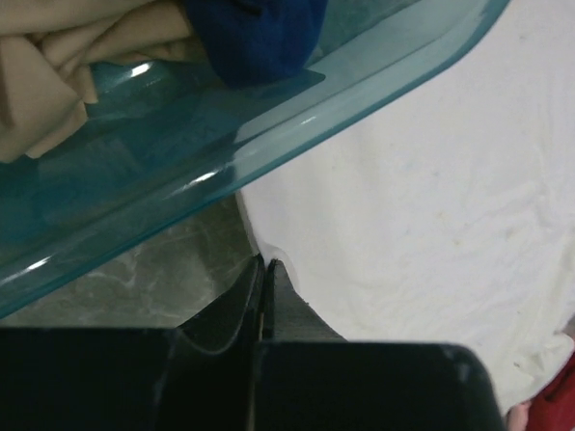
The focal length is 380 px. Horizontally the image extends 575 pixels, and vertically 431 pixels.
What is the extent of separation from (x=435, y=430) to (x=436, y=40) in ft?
0.51

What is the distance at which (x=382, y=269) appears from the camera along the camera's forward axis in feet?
1.05

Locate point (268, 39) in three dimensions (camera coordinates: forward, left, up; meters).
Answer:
(0.136, 0.007, 0.063)

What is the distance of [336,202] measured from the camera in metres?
0.27

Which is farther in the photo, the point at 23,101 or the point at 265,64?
the point at 265,64

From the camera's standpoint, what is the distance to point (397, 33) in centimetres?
16.3

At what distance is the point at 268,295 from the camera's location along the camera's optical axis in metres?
0.10

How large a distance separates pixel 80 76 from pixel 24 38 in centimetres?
3.8

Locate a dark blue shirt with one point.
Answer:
(257,27)

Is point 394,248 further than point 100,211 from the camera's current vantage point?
Yes

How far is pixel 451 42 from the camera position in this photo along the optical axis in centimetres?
15.2

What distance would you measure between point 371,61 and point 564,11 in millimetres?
285

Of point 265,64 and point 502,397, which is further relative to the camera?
point 502,397

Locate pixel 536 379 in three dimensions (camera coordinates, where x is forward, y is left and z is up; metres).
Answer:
(0.569, -0.381, -0.251)

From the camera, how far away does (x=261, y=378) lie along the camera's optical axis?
0.03 m

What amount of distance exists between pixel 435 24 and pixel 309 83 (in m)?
0.06

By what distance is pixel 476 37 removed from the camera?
0.16 metres

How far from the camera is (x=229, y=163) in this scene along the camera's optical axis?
0.395ft
